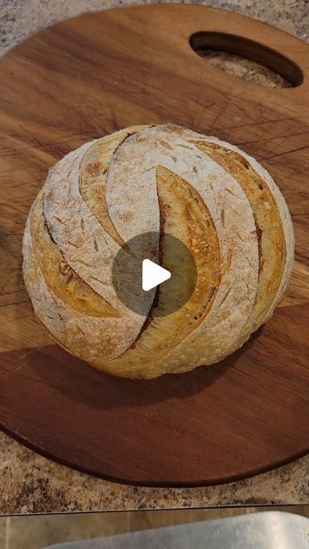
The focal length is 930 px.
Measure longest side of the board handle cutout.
4.3 in
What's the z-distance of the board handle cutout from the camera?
34.0 in
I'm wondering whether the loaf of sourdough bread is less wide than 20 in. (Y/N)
Y
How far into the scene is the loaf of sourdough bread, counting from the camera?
27.1 in
